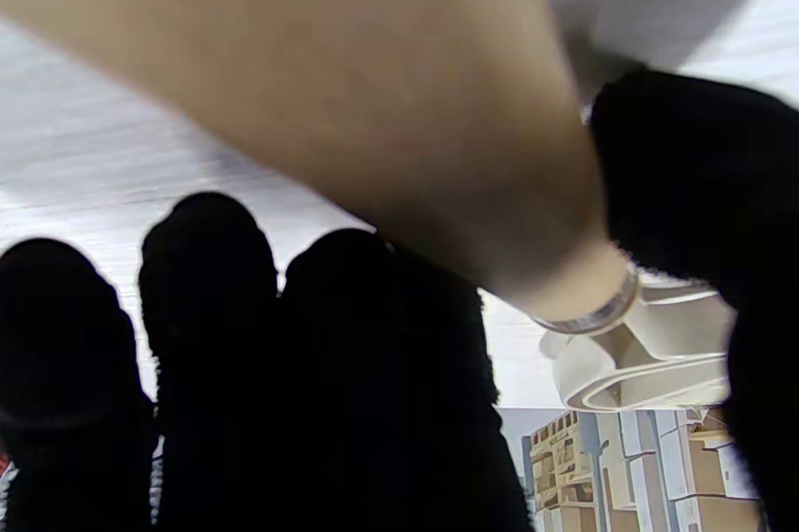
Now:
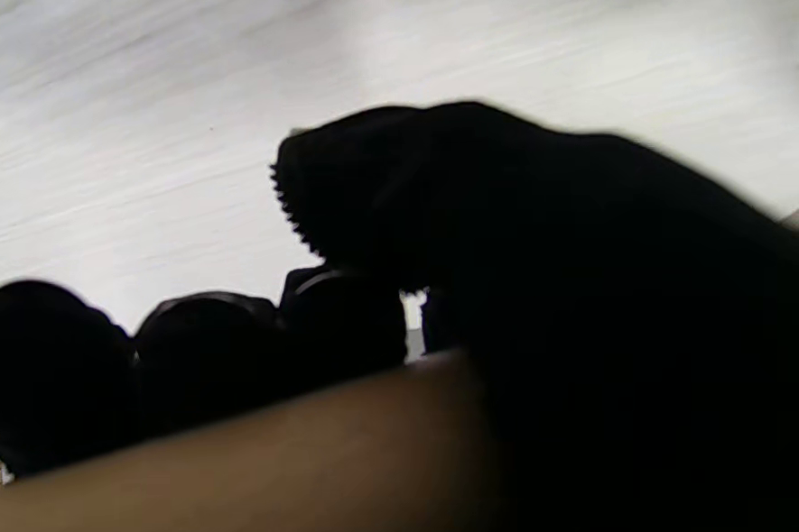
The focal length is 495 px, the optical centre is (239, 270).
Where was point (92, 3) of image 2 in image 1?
[141, 163]
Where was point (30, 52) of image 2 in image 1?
[65, 186]
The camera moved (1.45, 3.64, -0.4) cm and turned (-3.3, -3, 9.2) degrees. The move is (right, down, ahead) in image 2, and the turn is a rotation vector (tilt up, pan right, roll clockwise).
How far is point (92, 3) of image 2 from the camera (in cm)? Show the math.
Match in image 1: (141, 163)
Lens distortion: small
With the camera's turn undone = (141, 163) rotated by (3.3, 3, -9.2) degrees = (148, 149)
Disparity in y = 149 - 3 = 146 px
Pixels from centre = 149 - 270 = -121 px
Depth = (focal length * move down - pixels from centre * move ahead) / disparity = (495 * 3.64 - (-121) * (-0.4)) / 146 = (1801.8 - 48.4) / 146 = 1753.4 / 146 = 12.0 cm
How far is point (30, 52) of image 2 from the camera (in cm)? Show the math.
Match in image 1: (65, 186)
Lens distortion: small
With the camera's turn undone = (65, 186) rotated by (3.3, 3, -9.2) degrees = (79, 185)
Disparity in y = 185 - 52 = 133 px
Pixels from centre = 185 - 270 = -85 px
Depth = (focal length * move down - pixels from centre * move ahead) / disparity = (495 * 3.64 - (-85) * (-0.4)) / 133 = (1801.8 - 34) / 133 = 1767.8 / 133 = 13.3 cm
